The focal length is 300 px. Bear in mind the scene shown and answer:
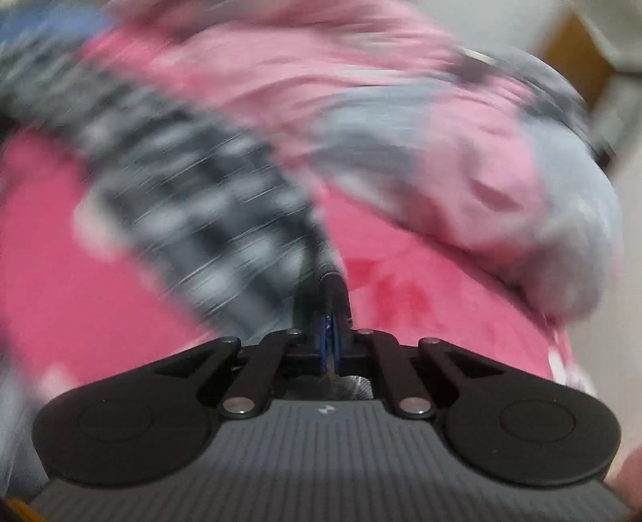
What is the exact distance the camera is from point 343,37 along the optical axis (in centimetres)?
51.8

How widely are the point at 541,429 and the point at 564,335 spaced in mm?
613

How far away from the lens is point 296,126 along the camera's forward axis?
343 mm

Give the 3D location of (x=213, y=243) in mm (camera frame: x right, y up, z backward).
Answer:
(-79, 8, -199)

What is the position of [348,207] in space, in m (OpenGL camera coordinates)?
(0.025, 0.052, -0.328)

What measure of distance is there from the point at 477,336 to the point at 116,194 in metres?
0.359

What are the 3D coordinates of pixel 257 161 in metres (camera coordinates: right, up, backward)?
(-0.073, 0.098, -0.299)

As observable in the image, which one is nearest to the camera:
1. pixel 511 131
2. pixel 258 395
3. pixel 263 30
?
pixel 258 395

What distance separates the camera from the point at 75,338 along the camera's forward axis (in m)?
0.106

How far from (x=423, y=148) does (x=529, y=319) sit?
1.015ft

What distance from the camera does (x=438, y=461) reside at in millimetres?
42

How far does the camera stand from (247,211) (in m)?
0.239

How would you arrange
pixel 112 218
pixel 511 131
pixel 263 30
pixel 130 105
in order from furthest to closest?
pixel 263 30 > pixel 511 131 > pixel 130 105 > pixel 112 218

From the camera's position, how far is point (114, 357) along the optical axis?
4.47 inches

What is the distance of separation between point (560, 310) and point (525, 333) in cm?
9.6

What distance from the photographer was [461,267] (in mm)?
365

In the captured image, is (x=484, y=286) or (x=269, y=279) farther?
(x=484, y=286)

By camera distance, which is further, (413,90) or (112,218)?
(413,90)

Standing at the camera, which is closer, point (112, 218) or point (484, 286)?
point (112, 218)

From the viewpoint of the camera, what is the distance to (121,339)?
12.2cm

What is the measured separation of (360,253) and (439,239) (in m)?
0.145

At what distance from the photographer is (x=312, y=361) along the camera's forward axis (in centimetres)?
9.0

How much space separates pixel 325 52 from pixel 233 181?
14.09 inches
